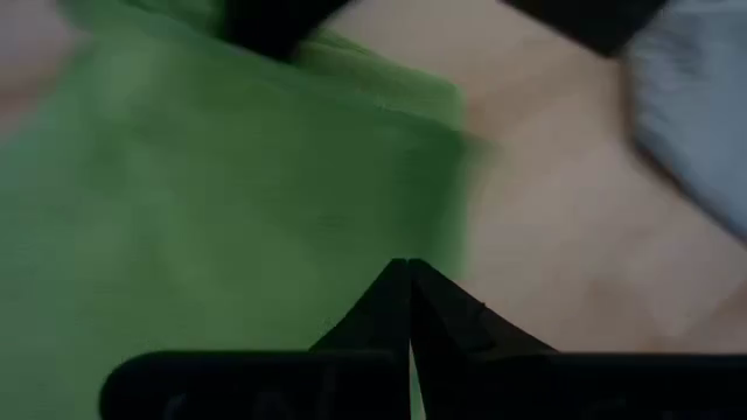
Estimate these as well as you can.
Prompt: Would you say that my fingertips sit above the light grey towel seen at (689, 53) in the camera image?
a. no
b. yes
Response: a

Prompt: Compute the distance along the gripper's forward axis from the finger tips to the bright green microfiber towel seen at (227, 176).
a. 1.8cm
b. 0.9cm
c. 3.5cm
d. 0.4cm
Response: c

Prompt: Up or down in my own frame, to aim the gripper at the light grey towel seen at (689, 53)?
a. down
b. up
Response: b

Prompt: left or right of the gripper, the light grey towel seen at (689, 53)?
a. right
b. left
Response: a

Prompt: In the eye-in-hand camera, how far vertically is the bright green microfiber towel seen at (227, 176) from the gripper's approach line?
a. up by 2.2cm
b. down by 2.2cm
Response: a

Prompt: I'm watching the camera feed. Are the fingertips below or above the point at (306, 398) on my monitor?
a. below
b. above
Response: b

